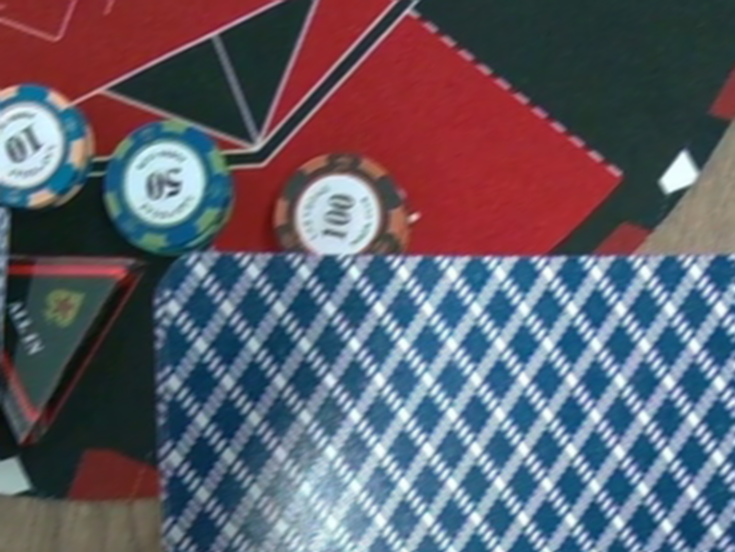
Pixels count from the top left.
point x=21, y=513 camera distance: 304 mm
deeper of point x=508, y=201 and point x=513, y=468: point x=508, y=201
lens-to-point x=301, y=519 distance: 72 mm
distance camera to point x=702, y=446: 65 mm
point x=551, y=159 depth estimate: 273 mm
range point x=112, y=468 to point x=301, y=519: 241 mm
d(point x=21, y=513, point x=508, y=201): 192 mm
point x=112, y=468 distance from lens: 296 mm
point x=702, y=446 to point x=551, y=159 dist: 217 mm
